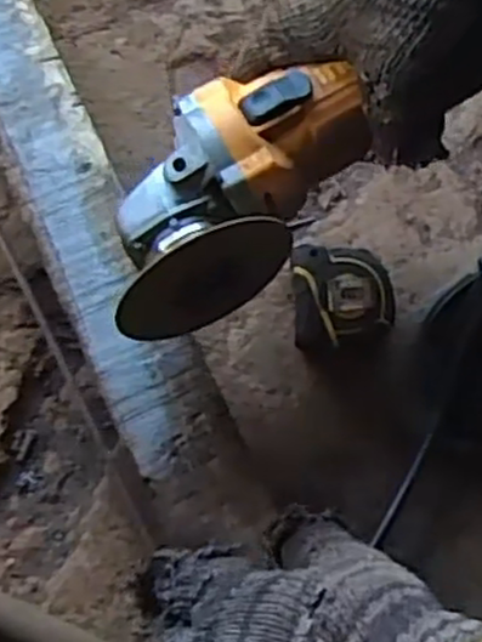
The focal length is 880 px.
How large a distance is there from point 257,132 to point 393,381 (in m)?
0.173

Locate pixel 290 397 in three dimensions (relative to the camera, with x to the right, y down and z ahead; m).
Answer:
(0.029, 0.043, 0.505)

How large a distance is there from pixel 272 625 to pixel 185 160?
0.665ft

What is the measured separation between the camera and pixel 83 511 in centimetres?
49.1

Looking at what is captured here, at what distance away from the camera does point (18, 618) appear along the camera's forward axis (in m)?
0.462

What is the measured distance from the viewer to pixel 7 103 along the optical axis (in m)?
0.498

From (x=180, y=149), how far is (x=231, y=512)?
0.179 m

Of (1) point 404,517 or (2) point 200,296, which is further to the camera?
(1) point 404,517

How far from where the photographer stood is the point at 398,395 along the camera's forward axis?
49.4 centimetres

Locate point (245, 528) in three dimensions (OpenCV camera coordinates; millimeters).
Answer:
(3, 101, 442)

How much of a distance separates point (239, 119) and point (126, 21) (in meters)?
0.221

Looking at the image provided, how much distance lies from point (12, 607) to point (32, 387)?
117 millimetres

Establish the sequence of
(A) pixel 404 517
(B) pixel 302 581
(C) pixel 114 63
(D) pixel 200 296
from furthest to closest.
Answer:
(C) pixel 114 63 > (A) pixel 404 517 > (D) pixel 200 296 > (B) pixel 302 581

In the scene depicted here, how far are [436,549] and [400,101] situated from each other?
243 millimetres

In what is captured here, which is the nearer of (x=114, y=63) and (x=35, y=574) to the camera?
(x=35, y=574)

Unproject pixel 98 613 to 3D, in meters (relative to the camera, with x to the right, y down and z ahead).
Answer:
(-0.073, 0.150, 0.473)

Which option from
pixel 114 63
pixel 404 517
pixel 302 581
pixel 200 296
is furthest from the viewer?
pixel 114 63

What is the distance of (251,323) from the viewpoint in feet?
1.698

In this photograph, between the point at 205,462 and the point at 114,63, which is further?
the point at 114,63

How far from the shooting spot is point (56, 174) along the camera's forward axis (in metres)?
0.487

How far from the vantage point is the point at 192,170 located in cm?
40.0

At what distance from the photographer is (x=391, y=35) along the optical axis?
36.9 centimetres

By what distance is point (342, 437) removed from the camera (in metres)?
0.496
